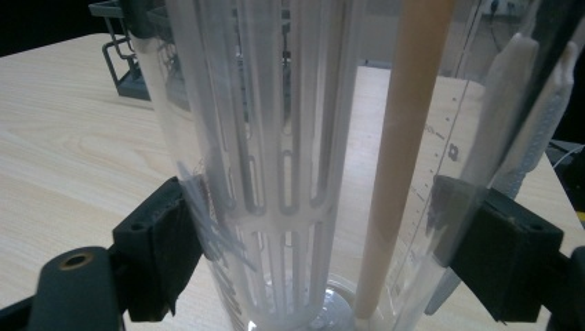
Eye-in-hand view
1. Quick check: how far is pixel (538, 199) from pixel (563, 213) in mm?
17 mm
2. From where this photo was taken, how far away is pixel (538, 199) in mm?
229 mm
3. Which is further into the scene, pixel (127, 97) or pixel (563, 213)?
Pixel (127, 97)
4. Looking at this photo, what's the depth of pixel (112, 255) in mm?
64 mm
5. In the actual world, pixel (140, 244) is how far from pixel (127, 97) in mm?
384 mm
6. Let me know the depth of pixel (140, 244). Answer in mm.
64 mm
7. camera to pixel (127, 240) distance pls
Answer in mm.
63 mm
